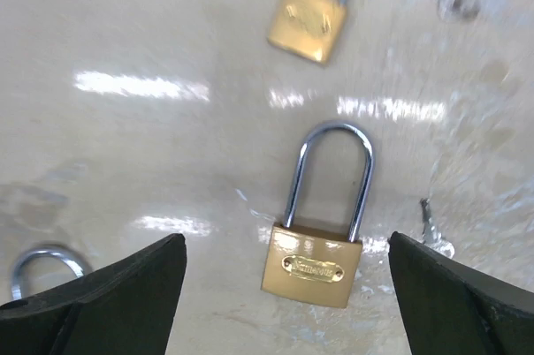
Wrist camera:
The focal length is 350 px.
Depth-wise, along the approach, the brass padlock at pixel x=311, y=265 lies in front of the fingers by 24 millimeters.
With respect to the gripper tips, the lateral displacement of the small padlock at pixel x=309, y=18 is 12 millimeters right.
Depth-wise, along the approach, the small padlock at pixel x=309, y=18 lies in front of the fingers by 113 millimeters.
